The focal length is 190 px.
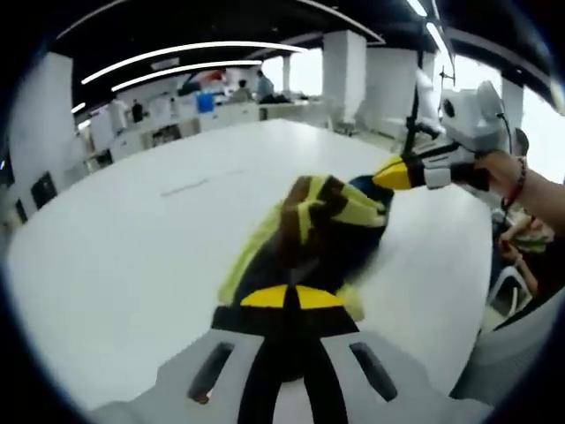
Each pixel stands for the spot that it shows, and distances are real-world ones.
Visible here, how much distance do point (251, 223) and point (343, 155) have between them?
394 mm

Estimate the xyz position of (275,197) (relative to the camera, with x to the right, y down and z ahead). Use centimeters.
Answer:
(-2.5, -2.0, 35.2)

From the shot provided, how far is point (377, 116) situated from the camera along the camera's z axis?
12.277 ft

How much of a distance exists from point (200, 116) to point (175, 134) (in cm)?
268.5

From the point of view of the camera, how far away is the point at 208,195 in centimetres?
35.8

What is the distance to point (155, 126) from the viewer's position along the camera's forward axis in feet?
5.181

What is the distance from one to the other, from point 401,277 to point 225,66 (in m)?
6.914

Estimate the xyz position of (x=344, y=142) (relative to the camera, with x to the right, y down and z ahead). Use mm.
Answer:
(217, -254, 681)

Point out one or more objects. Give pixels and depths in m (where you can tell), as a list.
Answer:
- chair (508,274)
- garment (309,225)
- white table (141,230): 0.263 m

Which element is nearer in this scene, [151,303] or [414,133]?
[151,303]

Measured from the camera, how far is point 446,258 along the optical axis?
8.37 inches

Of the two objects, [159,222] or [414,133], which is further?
[414,133]

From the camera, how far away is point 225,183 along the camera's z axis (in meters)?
0.401

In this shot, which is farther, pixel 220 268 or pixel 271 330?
pixel 220 268

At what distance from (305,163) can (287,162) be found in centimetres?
5.0

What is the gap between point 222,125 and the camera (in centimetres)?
203.4

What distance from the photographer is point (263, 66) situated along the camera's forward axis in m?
5.160

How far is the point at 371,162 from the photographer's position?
1.691ft
